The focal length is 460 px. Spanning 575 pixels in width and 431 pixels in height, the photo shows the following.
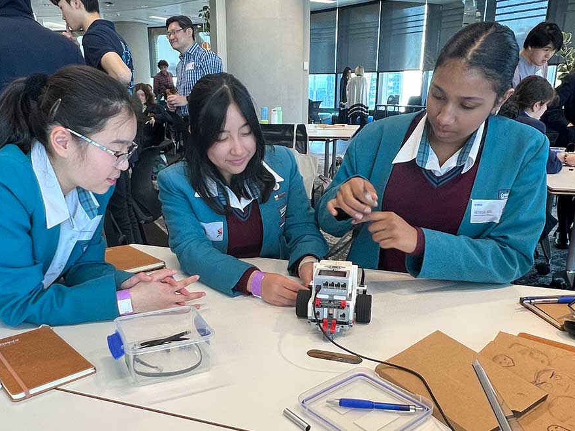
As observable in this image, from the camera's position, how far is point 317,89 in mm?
11463

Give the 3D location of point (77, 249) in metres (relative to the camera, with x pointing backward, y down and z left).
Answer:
(-1.21, 0.09, 0.57)

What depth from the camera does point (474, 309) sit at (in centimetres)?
108

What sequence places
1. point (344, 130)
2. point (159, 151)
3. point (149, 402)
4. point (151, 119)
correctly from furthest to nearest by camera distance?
point (344, 130)
point (151, 119)
point (159, 151)
point (149, 402)

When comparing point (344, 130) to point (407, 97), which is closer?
point (344, 130)

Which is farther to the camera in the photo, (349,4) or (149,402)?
(349,4)

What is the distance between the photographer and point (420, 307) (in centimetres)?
108

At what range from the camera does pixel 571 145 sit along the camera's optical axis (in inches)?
151

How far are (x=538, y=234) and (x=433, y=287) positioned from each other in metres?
0.29

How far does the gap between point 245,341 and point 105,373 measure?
0.27m

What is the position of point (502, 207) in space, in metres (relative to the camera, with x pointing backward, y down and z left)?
(-1.25, -0.02, -0.57)

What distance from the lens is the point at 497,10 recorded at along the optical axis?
8259 mm

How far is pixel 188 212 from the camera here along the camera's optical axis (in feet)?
4.50

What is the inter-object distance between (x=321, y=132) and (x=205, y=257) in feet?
12.8

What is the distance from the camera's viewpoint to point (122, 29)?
12.5 metres

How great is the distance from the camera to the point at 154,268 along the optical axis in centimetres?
132

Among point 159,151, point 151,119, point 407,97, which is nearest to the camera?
point 159,151

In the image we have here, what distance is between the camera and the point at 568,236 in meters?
4.05

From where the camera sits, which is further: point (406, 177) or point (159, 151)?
point (159, 151)

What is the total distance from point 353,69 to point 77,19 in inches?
346

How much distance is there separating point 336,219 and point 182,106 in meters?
3.30

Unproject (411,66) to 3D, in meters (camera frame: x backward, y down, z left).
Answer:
(-9.83, -3.18, -2.64)

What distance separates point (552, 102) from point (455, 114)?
2837 millimetres
